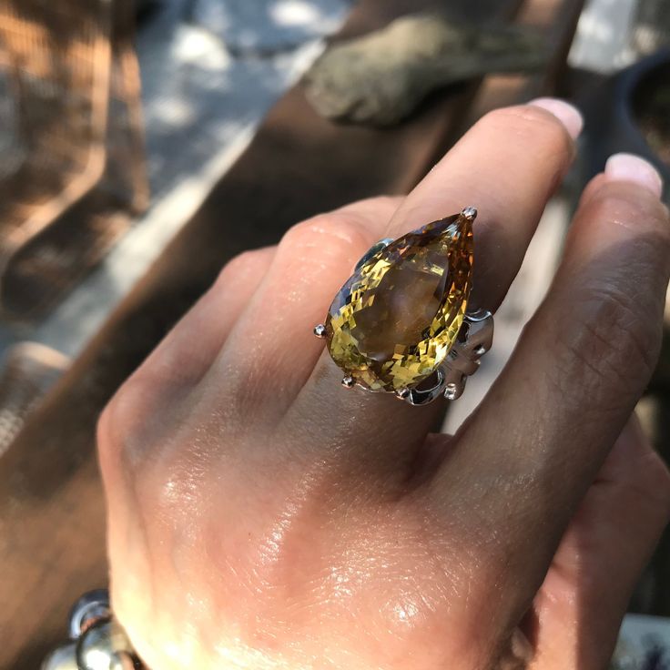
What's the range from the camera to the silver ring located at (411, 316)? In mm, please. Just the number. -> 150
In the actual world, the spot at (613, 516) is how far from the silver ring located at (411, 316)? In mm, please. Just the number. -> 48
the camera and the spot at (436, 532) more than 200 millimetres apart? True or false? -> False
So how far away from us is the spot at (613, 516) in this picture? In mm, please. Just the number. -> 166
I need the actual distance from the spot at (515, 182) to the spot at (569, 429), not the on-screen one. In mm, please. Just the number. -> 40
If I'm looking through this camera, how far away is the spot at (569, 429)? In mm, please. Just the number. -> 152
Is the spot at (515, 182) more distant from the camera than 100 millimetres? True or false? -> True
